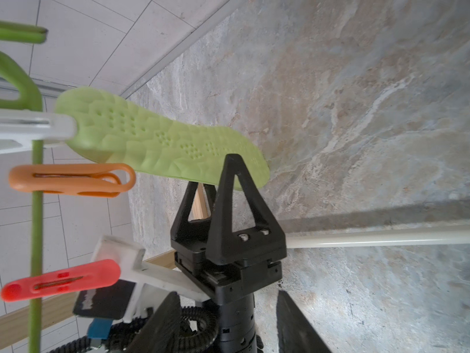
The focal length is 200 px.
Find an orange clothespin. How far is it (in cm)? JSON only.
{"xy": [70, 179], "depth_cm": 11.3}
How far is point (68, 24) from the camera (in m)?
0.335
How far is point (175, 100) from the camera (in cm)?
42.3
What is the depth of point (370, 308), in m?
0.219
